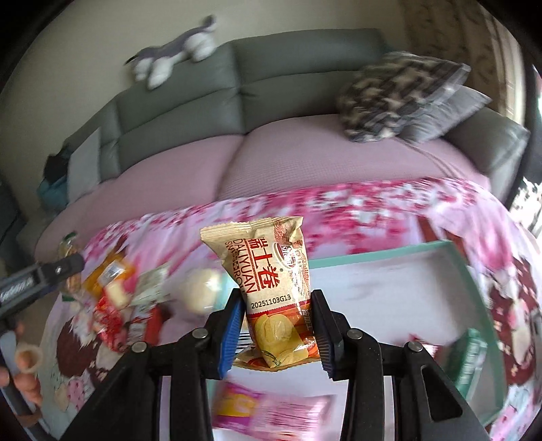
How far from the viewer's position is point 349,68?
680mm

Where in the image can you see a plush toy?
(176, 57)

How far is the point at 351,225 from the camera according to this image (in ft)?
0.960

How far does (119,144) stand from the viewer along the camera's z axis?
89.4 centimetres

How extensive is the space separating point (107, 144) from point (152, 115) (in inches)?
15.60

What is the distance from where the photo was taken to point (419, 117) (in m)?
0.377

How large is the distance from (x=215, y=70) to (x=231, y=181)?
0.743 m

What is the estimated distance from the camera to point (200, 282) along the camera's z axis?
22.4 cm

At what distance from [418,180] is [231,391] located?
18.45 inches

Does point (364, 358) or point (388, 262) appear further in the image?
point (388, 262)

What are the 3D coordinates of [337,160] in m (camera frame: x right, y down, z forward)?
(0.139, -0.174, 0.427)

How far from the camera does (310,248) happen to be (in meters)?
0.278

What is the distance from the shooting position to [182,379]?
52mm

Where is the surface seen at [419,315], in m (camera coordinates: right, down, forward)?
(0.160, 0.084, 0.178)

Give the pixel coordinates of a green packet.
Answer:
[471, 356]

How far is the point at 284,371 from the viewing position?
17.4cm

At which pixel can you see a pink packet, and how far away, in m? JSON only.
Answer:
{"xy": [271, 411], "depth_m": 0.122}

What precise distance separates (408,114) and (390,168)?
0.186m

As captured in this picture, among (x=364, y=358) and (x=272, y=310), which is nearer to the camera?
(x=364, y=358)

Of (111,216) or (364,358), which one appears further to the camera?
(111,216)
